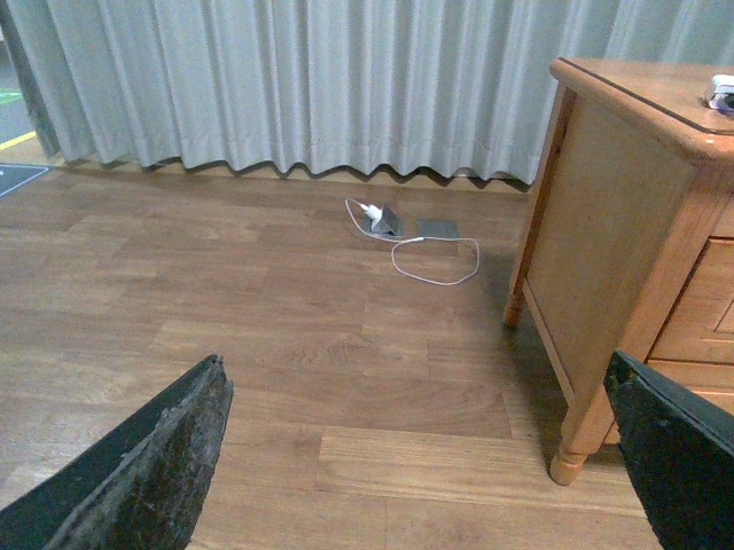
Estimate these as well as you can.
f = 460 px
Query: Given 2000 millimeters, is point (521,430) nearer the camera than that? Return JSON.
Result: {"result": true}
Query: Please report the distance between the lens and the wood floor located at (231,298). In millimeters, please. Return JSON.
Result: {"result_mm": 1052}
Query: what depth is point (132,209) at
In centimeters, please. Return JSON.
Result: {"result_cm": 142}
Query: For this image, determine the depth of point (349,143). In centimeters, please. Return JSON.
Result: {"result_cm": 163}
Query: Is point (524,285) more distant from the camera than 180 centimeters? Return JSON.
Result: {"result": false}
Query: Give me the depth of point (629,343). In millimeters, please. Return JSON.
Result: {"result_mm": 499}
